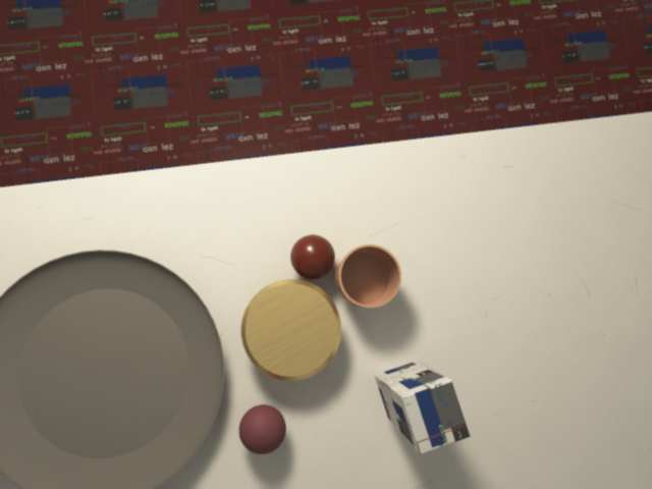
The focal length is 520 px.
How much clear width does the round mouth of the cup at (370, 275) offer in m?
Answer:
0.05 meters
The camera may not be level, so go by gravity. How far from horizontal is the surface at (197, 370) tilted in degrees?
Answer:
20 deg
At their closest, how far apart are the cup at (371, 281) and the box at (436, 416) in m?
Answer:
0.06 meters
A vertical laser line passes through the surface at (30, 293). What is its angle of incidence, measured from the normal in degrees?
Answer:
27 deg
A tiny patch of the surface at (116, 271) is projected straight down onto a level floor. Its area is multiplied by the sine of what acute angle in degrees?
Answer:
67 deg
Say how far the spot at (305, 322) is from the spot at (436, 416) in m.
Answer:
0.13 meters
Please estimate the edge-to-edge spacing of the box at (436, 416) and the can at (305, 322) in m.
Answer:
0.04 meters
